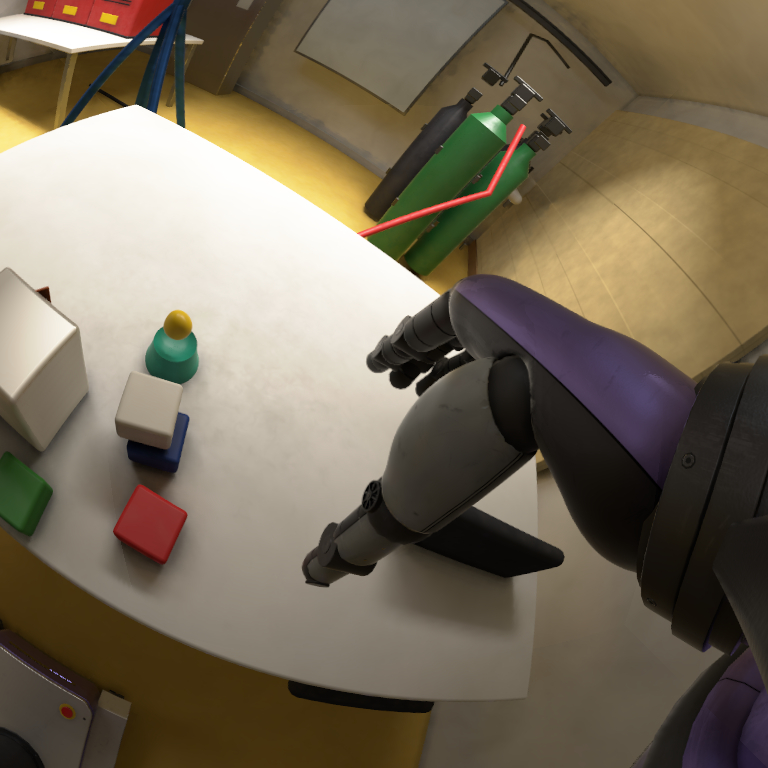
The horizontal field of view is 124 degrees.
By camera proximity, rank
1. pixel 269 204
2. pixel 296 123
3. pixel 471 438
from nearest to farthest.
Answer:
pixel 471 438, pixel 269 204, pixel 296 123

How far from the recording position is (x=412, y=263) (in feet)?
9.24

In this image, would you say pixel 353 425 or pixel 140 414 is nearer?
pixel 140 414

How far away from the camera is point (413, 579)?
666 mm

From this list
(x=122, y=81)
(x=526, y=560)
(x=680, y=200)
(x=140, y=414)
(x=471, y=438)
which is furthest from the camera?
(x=122, y=81)

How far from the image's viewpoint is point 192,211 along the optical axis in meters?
0.81

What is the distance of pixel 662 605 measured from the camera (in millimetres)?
62

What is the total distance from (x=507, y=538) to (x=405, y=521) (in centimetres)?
59.0

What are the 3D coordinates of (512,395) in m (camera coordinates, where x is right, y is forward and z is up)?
(0.045, 0.120, -0.004)

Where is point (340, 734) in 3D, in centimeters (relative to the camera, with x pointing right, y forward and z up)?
(-16.8, 89.1, -135.4)

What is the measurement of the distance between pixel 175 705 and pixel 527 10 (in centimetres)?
520.6

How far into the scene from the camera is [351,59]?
2.62 meters

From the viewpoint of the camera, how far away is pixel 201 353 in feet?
2.12

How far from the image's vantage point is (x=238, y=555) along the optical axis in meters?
0.51

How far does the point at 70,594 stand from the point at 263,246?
1.27 metres

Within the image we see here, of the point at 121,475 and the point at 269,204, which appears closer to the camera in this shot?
the point at 121,475

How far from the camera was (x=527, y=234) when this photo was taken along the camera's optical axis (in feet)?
9.55

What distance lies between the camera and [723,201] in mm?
1035

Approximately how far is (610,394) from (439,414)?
65mm

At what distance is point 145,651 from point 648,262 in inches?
107.09

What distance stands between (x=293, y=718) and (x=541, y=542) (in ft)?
3.65

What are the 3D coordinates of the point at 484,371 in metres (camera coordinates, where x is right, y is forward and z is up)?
(0.038, 0.130, 0.005)

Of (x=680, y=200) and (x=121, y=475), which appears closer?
(x=121, y=475)
